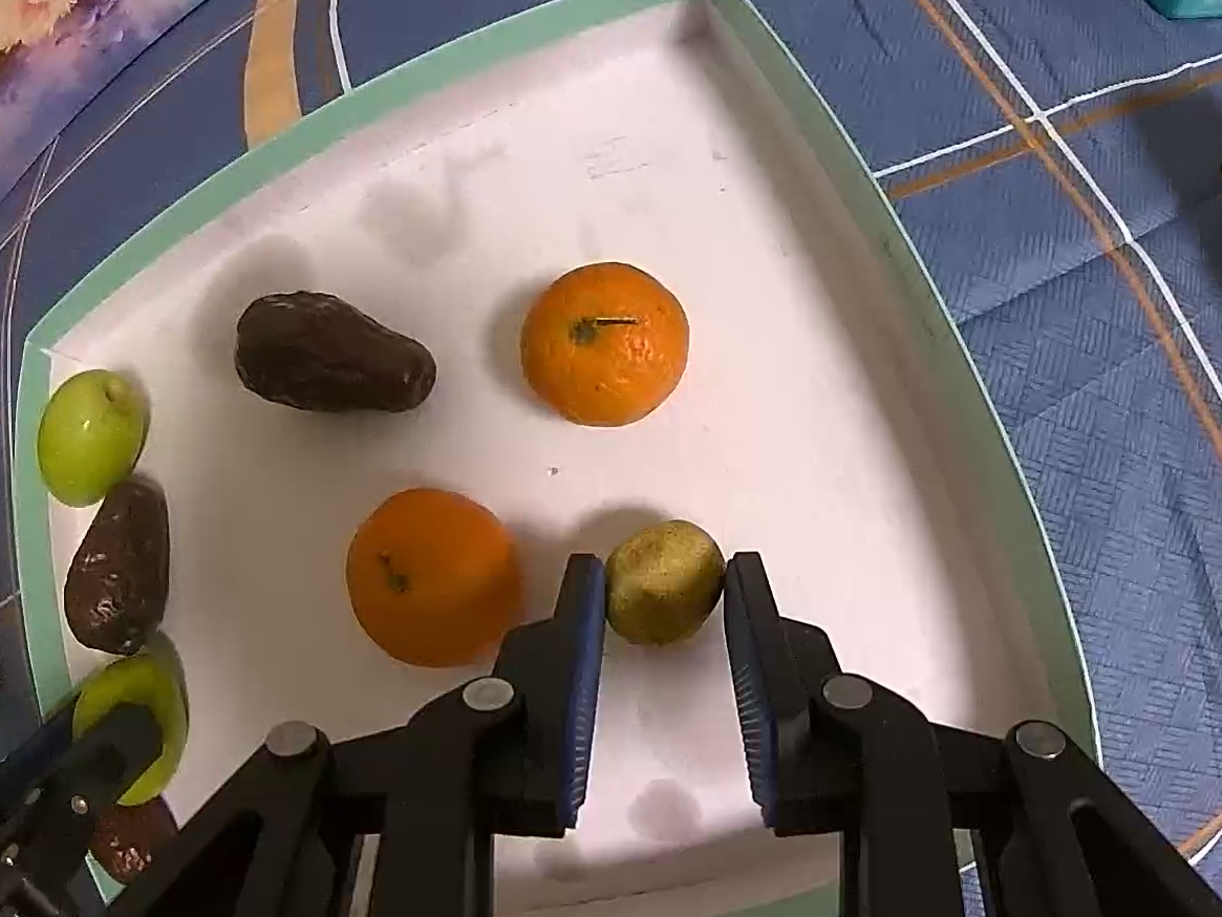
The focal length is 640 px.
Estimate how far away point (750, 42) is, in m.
0.152
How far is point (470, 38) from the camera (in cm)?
15.7
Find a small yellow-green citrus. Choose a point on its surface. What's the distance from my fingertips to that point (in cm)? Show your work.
Where the fingertips would meet: at (661, 584), depth ≈ 12.9 cm
Small yellow-green citrus: at (666, 584), depth ≈ 12.0 cm
Ahead = object depth - fingertip depth = 12.0 - 12.9 = -0.9 cm
Right of the fingertips ≈ 0.1 cm
Down from the fingertips ≈ -0.2 cm
Straight-line distance = √(ahead² + right² + down²) = √((-0.9)² + 0.1² + (-0.2)²) = 0.9 cm
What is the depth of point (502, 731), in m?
0.072
